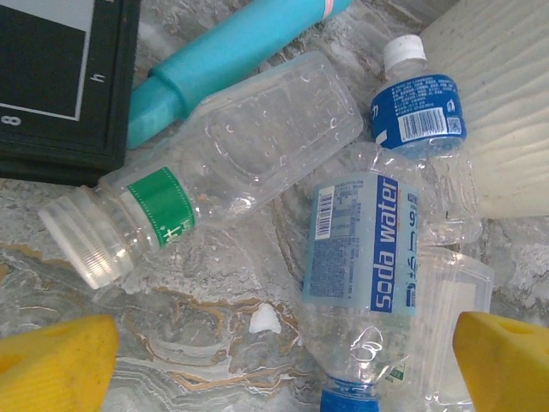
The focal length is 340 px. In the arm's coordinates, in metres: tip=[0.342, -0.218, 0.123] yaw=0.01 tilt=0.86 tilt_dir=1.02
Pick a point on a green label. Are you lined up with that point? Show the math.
Green label: at (159, 193)
Where the gripper would land if lowered straight down: (180, 313)
Gap right in the image ≈ -0.025 m
Gap up in the image ≈ 0.050 m
Image right, in the arm's axes = (cos(yaw), sin(yaw)) = (cos(0.01), sin(0.01)) = (1.000, 0.010)
Image up, in the arm's axes = (-sin(yaw), cos(yaw)) = (-0.010, 1.000)
Move = gap right × image right + gap up × image up = -0.025 × (1.000, 0.010) + 0.050 × (-0.010, 1.000) = (-0.026, 0.050) m
Target = tip + move = (0.342, -0.218) + (-0.026, 0.050) = (0.316, -0.168) m
Length of the move = √((-0.026)² + 0.050²) = 0.056 m
Lined up (within 0.02 m)? 0.056 ≥ 0.02, so no
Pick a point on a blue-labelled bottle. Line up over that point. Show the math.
Blue-labelled bottle: at (416, 113)
Where the gripper would land if lowered straight down: (180, 313)
Gap right in the image ≈ 0.136 m
Gap up in the image ≈ 0.132 m
Image right, in the arm's axes = (cos(yaw), sin(yaw)) = (cos(0.01), sin(0.01)) = (1.000, 0.010)
Image up, in the arm's axes = (-sin(yaw), cos(yaw)) = (-0.010, 1.000)
Move = gap right × image right + gap up × image up = 0.136 × (1.000, 0.010) + 0.132 × (-0.010, 1.000) = (0.135, 0.133) m
Target = tip + move = (0.342, -0.218) + (0.135, 0.133) = (0.477, -0.085) m
Length of the move = √(0.135² + 0.133²) = 0.190 m
Lined up to begin with (within 0.02 m)? 0.190 ≥ 0.02, so no
